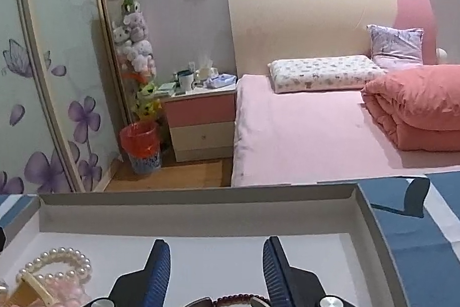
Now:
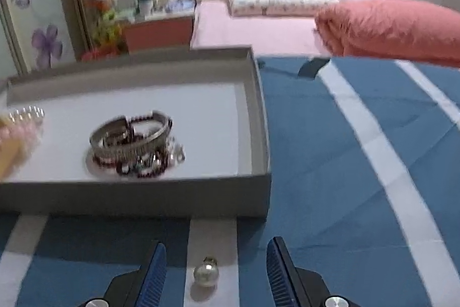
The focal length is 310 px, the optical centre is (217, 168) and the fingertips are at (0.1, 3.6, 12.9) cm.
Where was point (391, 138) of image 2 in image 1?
out of view
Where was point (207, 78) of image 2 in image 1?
[302, 224]
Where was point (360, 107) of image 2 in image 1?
out of view
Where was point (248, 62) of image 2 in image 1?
[354, 206]
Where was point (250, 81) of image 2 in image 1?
[362, 234]
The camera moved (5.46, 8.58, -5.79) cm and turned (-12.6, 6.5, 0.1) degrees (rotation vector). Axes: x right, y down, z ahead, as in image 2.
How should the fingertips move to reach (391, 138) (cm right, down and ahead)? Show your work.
Match in image 1: out of view, so can't triangulate
Estimated depth ≈ 23.3 cm
Right of the camera ≈ 14.8 cm
Down from the camera ≈ -2.6 cm
Offset = (right, down, depth) − fingertips = (14.8, -2.6, 23.3) − (0.1, 3.6, 12.9) = (14.7, -6.2, 10.4) cm
Between the fingers? no
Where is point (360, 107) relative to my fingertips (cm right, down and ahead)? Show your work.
Match in image 1: out of view, so can't triangulate
Estimated depth ≈ 27.1 cm
Right of the camera ≈ 13.8 cm
Down from the camera ≈ -5.9 cm
Offset = (right, down, depth) − fingertips = (13.8, -5.9, 27.1) − (0.1, 3.6, 12.9) = (13.7, -9.5, 14.2) cm
Between the fingers? no
